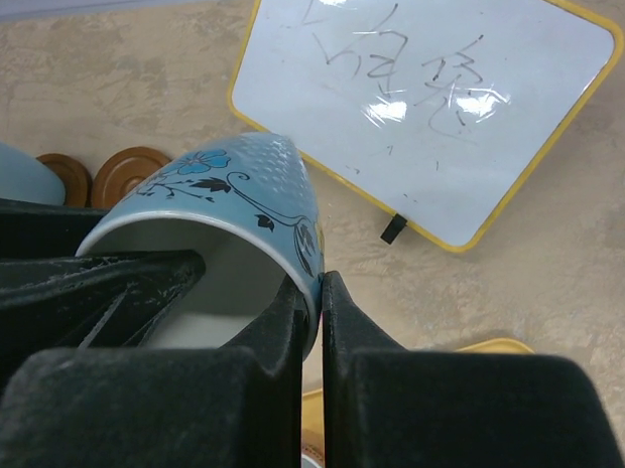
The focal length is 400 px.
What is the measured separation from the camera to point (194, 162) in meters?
0.140

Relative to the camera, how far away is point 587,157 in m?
0.392

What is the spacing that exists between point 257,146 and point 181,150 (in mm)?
336

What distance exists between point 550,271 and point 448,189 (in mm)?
135

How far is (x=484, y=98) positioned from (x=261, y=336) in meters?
0.311

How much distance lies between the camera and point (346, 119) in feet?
1.247

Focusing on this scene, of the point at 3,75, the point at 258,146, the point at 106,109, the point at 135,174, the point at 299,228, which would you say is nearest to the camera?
the point at 299,228

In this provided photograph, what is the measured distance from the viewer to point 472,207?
0.353m

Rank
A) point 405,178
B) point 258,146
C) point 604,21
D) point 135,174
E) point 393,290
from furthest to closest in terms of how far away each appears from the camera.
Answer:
point 135,174, point 393,290, point 405,178, point 604,21, point 258,146

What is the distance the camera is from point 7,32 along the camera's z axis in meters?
0.544

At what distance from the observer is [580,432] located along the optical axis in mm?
30

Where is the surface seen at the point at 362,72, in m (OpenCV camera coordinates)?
(0.045, -0.147, 0.359)

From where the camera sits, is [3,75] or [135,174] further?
[3,75]

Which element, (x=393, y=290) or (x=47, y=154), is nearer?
(x=393, y=290)

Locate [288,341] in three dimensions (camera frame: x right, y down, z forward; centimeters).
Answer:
(-0.5, 2.3, 8.3)

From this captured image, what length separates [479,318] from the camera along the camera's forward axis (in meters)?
0.382

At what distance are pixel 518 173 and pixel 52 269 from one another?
1.096 ft

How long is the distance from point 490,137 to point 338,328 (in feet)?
0.973

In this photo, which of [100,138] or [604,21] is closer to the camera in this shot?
[604,21]

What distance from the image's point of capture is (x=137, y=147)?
0.465 m

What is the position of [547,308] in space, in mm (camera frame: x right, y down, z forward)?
(226, 72, 374)

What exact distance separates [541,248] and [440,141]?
0.152 metres

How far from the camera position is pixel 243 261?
0.589 ft
